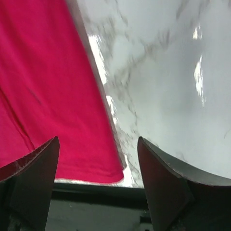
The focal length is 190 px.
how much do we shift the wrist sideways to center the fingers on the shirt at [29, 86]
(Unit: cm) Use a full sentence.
The lateral offset of the shirt at [29, 86] from the gripper fingertips is 7.6 cm to the left.

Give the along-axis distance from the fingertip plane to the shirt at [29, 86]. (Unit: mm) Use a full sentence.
Looking down the gripper's axis, the fingertips are behind the shirt at [29, 86] by 78 mm.

